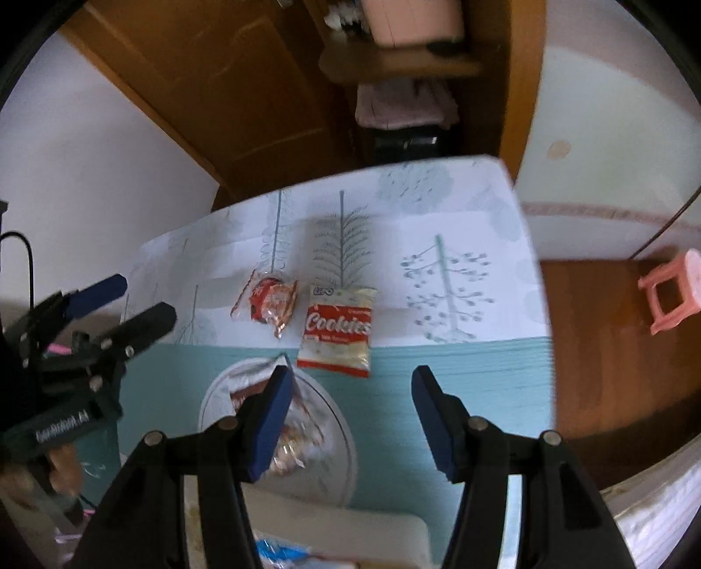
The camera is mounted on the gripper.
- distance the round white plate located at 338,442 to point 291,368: 9 cm
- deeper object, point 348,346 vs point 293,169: point 293,169
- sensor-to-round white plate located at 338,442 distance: 22 cm
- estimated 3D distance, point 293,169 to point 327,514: 144 cm
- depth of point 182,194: 107 cm
